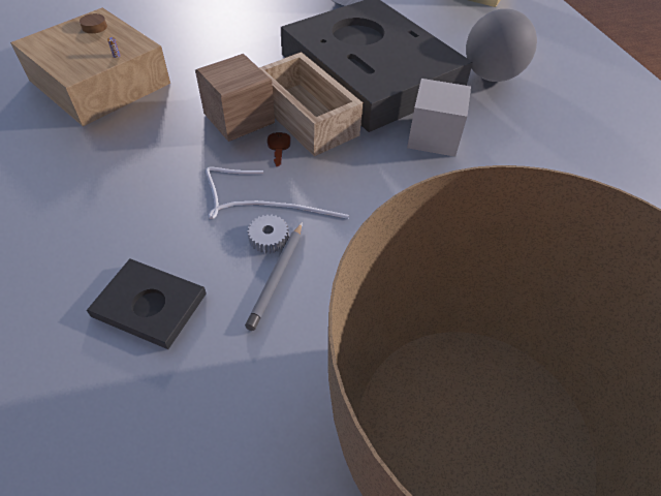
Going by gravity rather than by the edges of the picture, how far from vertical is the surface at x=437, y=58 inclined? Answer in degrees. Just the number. 90
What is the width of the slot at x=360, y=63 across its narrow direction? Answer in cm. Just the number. 1.0
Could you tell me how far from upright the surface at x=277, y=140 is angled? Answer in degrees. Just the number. 89
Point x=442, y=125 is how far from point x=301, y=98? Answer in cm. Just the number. 14.1
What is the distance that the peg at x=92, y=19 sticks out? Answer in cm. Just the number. 0.8
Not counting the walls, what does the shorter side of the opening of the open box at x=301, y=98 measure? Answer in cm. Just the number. 3.8
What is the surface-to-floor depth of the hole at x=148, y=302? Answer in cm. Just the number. 0.5
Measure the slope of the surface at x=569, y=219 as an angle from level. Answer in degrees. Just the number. 88
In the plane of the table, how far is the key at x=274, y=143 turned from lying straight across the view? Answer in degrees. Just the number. 90
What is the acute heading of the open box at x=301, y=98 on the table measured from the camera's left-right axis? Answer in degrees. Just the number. 54
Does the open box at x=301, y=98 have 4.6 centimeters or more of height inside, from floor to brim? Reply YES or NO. NO
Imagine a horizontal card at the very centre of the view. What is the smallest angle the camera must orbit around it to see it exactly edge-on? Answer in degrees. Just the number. 52
